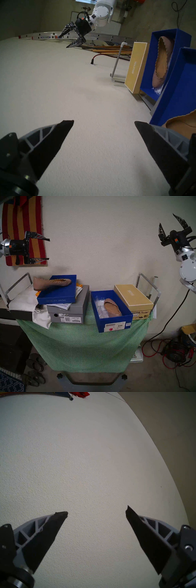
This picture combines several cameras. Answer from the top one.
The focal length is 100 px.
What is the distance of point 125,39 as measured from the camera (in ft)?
6.491

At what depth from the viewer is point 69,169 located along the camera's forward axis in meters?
0.245

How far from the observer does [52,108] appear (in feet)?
1.376

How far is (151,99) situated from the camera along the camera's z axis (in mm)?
523

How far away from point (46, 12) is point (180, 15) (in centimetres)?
431.6

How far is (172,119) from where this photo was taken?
20.7 cm

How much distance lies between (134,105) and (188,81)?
381 millimetres

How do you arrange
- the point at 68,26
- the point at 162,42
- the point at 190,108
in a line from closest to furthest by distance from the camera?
the point at 190,108 → the point at 162,42 → the point at 68,26

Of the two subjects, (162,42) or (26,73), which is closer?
(162,42)

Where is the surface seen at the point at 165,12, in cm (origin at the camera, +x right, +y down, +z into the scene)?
(123.1, -159.8, 133.7)

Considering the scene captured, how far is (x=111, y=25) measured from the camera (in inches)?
139.36

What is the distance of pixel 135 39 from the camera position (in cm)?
240.8

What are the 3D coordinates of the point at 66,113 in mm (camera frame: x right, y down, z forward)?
(-136, 66, 415)

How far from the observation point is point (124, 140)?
359 millimetres

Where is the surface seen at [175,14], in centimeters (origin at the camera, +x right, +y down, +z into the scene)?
(125.1, -137.9, 109.7)

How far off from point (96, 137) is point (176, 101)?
0.281 metres

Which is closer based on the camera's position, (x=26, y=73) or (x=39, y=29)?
(x=26, y=73)

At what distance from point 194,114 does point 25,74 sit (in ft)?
2.726

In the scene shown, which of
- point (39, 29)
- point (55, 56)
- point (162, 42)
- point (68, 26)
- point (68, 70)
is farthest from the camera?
point (39, 29)

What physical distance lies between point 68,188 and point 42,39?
2.395 meters

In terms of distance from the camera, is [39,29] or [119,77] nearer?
[119,77]

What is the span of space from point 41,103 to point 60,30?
4.329 meters

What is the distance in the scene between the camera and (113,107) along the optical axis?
518mm
